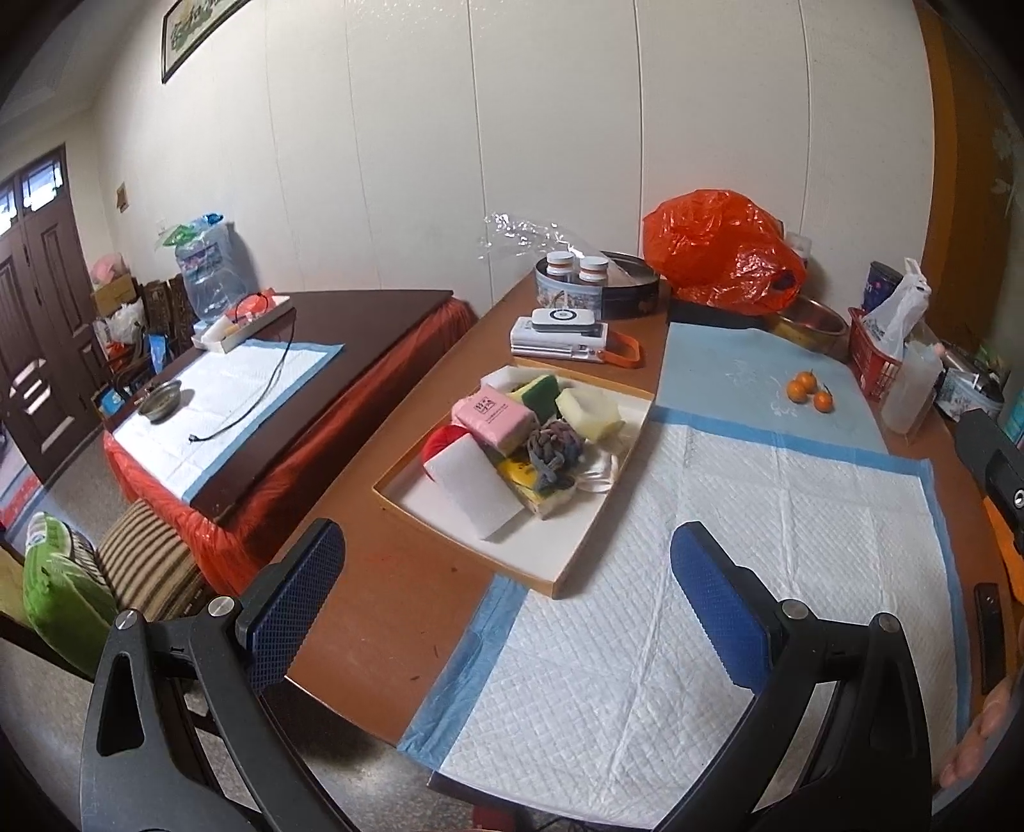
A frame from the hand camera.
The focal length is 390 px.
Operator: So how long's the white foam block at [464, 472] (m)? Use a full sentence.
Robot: Based on the photo, the length of the white foam block at [464, 472] is estimated at 0.089 meters.
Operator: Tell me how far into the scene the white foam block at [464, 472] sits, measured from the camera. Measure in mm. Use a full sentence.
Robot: The white foam block at [464, 472] sits 355 millimeters from the camera.
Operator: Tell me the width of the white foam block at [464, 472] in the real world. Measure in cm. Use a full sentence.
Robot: The breadth of the white foam block at [464, 472] is about 4.9 centimeters.
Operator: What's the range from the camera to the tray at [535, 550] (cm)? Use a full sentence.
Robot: From the lens, the tray at [535, 550] is about 34.4 centimeters away.
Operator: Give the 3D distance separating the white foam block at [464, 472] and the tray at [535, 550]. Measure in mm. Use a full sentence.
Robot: The estimated distance from the tray at [535, 550] to the white foam block at [464, 472] is 96 millimeters.
